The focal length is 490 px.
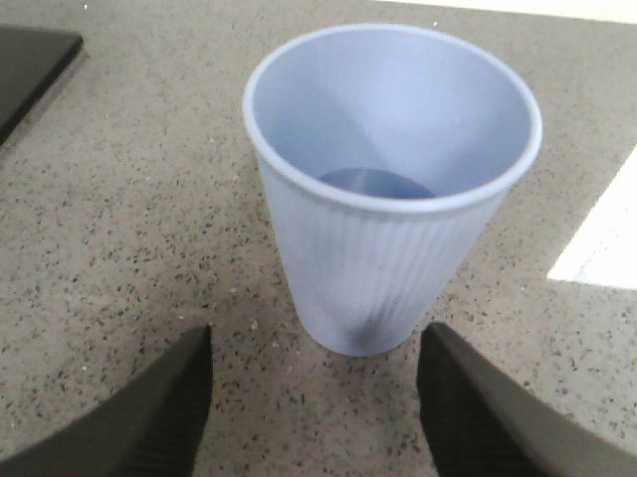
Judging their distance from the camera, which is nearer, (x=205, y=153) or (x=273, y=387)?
(x=273, y=387)

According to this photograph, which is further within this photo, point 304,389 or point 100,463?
point 304,389

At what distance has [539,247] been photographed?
0.244 meters

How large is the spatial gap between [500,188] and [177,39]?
1.002 feet

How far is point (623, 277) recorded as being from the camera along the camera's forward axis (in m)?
0.235

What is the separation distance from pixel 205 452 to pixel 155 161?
0.216 m

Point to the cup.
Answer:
(388,199)

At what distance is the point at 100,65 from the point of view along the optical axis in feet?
1.090

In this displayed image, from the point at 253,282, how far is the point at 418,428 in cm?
13.7

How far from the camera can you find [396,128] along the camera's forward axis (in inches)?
7.00

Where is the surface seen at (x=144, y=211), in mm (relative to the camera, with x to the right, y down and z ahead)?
(-87, -8, 250)

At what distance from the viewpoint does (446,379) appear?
0.296ft

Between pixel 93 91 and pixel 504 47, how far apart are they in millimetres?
287

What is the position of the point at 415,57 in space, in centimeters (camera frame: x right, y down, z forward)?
(3.3, -5.6, 16.1)

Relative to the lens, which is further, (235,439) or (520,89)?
(235,439)

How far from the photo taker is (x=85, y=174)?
26.5cm

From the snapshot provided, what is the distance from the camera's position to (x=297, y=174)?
0.119 meters

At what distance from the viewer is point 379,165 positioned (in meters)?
0.188
